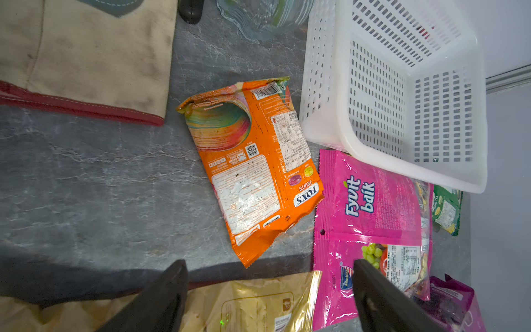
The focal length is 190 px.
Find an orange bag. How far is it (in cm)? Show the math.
Location: (242, 121)
Edges: (230, 86), (287, 229)
Apparent size = √((287 − 230)² + (229 − 86)²) = 154 px
True size ≈ 16.0 cm
Depth = focal length × true size ÷ apparent size = 190 × 16.0 ÷ 154 = 19.7 cm
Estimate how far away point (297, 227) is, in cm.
24.6
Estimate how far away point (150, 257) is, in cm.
16.7
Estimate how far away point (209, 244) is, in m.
0.19
